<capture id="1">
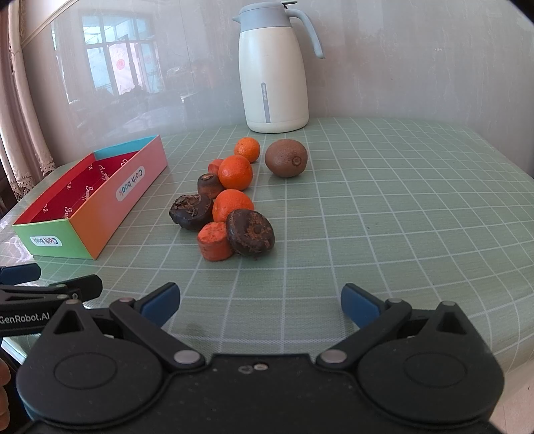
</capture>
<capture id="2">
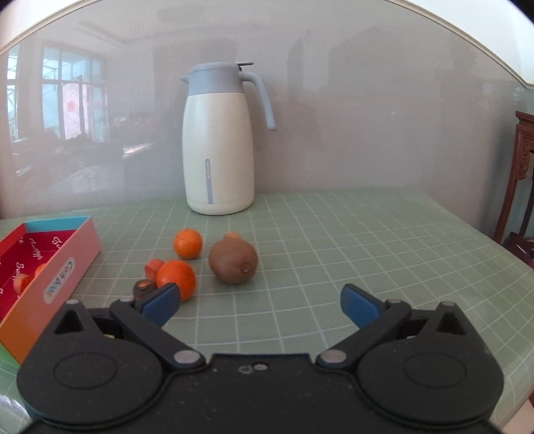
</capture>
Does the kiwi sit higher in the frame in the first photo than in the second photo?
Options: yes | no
yes
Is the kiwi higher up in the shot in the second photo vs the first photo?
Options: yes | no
no
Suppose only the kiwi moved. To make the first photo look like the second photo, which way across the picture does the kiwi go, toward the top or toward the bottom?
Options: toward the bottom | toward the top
toward the bottom
